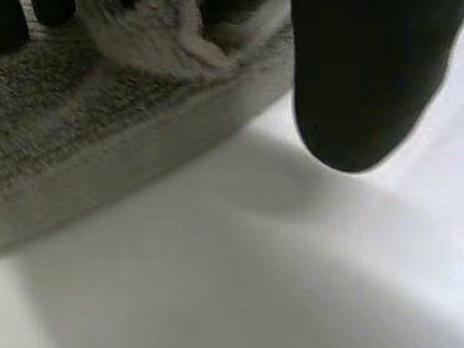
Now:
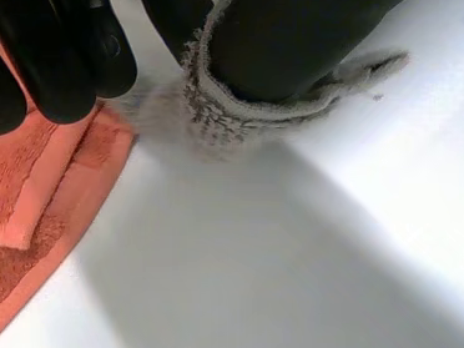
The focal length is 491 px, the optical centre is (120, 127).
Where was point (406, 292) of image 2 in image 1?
out of view
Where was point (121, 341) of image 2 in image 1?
out of view
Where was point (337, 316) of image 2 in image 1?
out of view
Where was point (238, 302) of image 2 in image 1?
out of view
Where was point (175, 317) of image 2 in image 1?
out of view
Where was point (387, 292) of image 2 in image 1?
out of view
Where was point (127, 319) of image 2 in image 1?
out of view
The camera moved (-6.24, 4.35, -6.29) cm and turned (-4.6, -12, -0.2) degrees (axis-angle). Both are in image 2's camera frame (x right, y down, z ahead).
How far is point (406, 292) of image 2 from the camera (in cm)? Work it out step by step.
Same point in image 1: out of view, so can't triangulate
Estimated depth: about 15.7 cm
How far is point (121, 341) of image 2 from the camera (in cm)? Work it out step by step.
Same point in image 1: out of view, so can't triangulate
Estimated depth: about 18.8 cm
